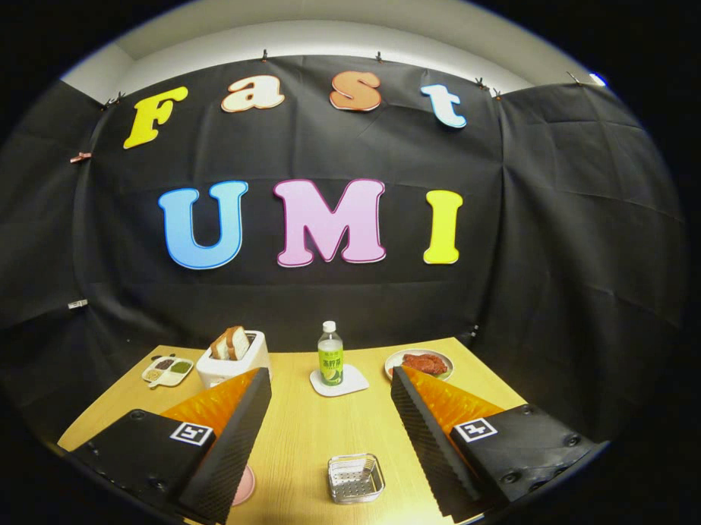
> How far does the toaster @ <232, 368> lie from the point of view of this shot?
41.8 centimetres.
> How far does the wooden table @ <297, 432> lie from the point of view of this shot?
39.0 centimetres.
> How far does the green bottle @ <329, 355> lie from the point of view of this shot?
53.8 centimetres.
